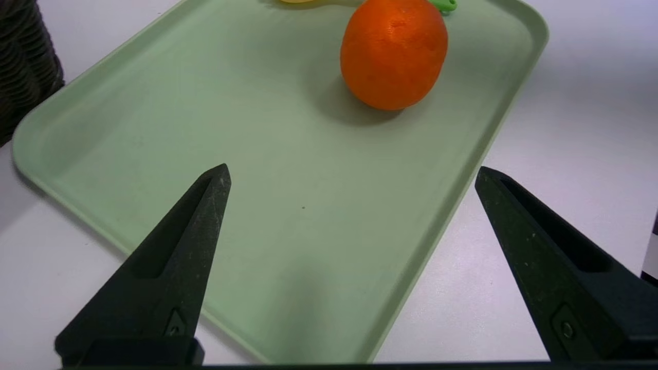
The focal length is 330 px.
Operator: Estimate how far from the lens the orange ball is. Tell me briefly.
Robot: The estimated depth of the orange ball from the camera is 205 millimeters.
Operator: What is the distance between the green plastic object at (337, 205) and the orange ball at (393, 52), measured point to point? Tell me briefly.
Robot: The green plastic object at (337, 205) and the orange ball at (393, 52) are 105 millimeters apart.
